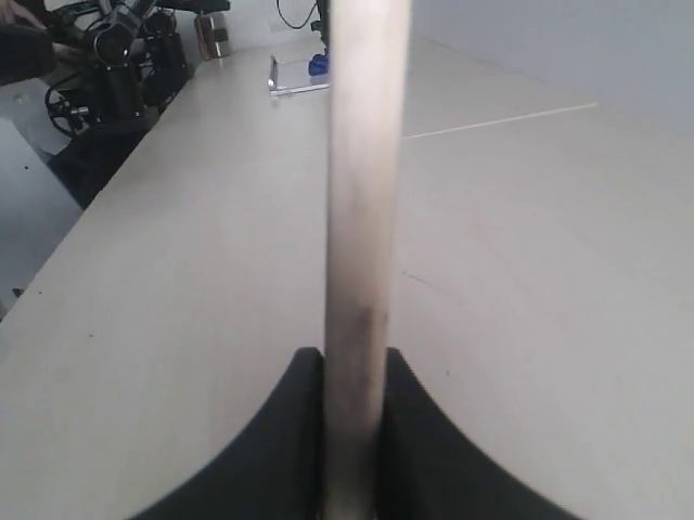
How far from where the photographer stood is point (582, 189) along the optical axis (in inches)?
20.50

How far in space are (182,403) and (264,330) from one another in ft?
0.252

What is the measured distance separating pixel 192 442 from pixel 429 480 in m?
0.264

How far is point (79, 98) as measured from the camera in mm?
1004

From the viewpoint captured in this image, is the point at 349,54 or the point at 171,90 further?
the point at 171,90

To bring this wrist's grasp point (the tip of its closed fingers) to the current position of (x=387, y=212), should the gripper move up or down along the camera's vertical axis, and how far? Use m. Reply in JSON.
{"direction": "up", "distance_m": 0.036}

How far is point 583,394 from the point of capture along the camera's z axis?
29.2 cm

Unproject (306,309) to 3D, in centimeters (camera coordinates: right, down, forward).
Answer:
(-2.9, 5.3, 40.2)

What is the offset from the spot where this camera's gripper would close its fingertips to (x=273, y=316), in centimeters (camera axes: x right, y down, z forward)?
(-5.3, 2.6, 27.9)

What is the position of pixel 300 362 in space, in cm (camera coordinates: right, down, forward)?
(-0.9, 2.5, 10.7)

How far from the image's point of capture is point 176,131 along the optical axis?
972 millimetres

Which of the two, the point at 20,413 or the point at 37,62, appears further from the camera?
the point at 20,413

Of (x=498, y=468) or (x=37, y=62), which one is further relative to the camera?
(x=37, y=62)

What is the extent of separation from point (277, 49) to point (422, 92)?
0.967 meters

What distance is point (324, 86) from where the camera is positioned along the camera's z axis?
1140 mm

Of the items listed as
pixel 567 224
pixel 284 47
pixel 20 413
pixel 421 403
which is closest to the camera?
pixel 421 403

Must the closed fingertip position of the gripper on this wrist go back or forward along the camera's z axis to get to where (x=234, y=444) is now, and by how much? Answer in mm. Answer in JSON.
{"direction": "back", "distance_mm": 41}

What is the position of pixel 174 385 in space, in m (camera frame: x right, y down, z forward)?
(-0.111, 0.095, 0.348)

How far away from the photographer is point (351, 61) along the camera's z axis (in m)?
0.070

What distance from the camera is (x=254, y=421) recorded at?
8.6 cm

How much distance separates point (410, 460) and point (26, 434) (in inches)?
13.16

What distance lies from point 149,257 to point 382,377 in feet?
1.554

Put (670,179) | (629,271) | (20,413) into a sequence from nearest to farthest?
(20,413) < (629,271) < (670,179)

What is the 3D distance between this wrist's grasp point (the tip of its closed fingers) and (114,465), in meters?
0.235

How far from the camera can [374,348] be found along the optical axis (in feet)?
0.279

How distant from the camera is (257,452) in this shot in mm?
77

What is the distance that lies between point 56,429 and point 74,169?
972 mm
